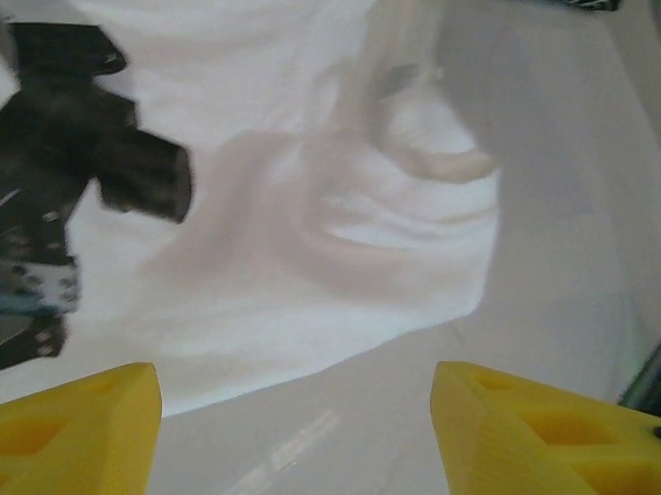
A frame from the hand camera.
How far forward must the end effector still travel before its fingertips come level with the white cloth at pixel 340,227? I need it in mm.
153 mm

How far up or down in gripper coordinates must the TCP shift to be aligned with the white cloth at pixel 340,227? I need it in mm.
down by 43 mm

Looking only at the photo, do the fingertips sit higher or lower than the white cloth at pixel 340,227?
lower

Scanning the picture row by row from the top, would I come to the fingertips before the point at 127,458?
yes

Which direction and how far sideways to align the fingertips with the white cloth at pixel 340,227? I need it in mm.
right by 26 mm

